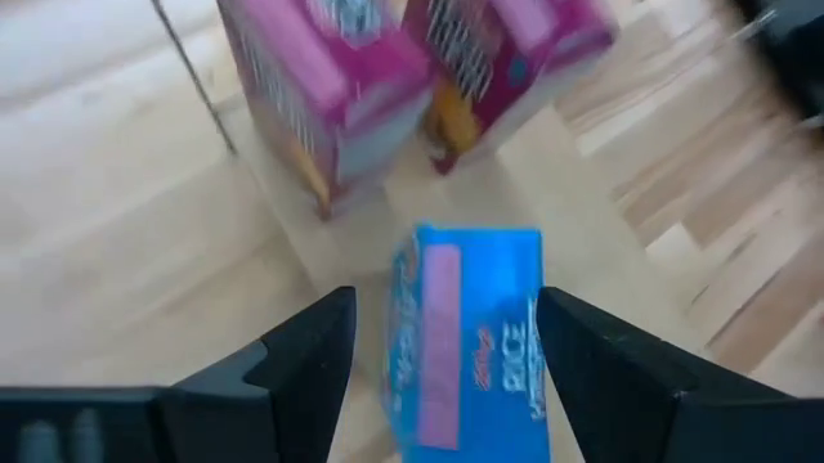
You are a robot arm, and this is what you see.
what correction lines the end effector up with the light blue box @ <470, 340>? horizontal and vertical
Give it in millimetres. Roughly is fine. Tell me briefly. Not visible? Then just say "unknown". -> Needs 5 mm right and 11 mm down to point at the light blue box @ <470, 340>.
